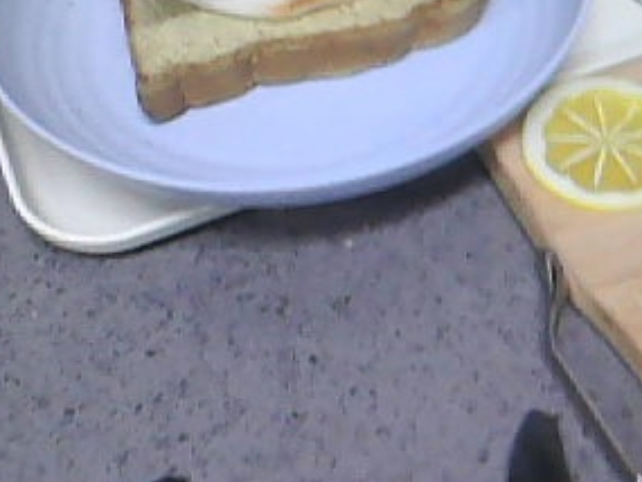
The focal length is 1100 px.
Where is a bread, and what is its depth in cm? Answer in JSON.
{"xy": [197, 57], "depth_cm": 38.7}
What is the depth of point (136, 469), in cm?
33.7
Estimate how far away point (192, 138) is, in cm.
39.1
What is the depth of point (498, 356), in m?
0.354
